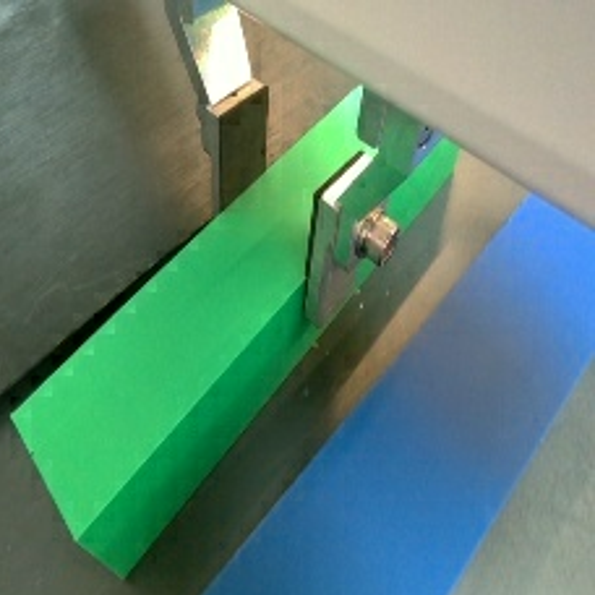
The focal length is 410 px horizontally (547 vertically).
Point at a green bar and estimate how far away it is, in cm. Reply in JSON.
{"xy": [126, 429], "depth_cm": 10.7}
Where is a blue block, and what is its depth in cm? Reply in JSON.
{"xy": [356, 559], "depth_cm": 9.3}
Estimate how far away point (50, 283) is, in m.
0.16
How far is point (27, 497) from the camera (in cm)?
14.2
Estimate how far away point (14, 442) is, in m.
0.15
